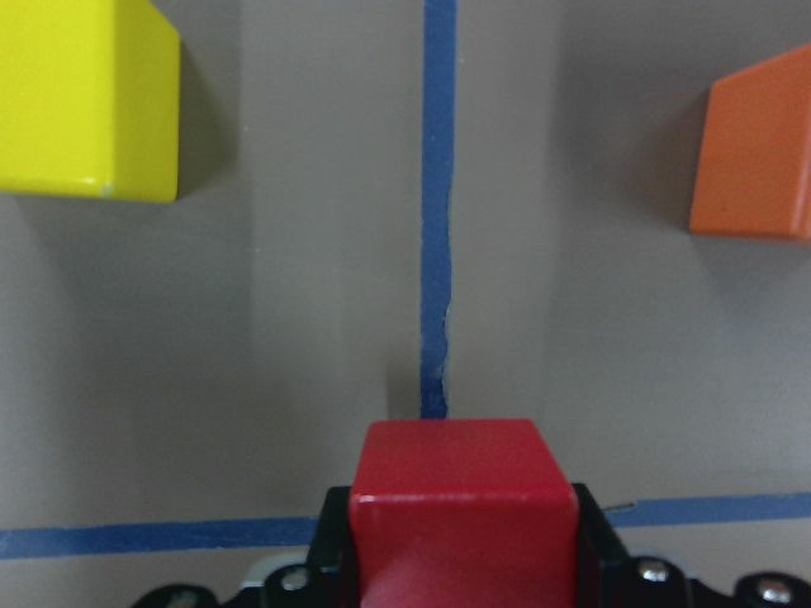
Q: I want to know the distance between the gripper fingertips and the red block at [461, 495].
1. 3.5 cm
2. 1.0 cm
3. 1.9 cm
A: 1
